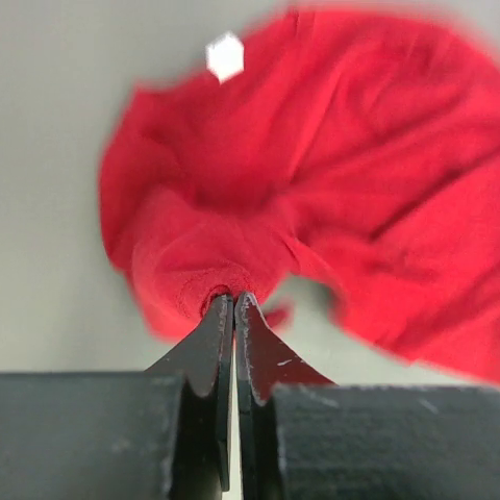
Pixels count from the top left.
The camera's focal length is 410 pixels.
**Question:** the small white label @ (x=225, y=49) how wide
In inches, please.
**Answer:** 1.5 inches

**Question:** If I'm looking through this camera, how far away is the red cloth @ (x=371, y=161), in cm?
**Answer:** 38.0 centimeters

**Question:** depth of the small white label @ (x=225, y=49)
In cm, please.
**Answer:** 36.8 centimeters

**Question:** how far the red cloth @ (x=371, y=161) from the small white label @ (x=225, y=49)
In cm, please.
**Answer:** 16.9 centimeters

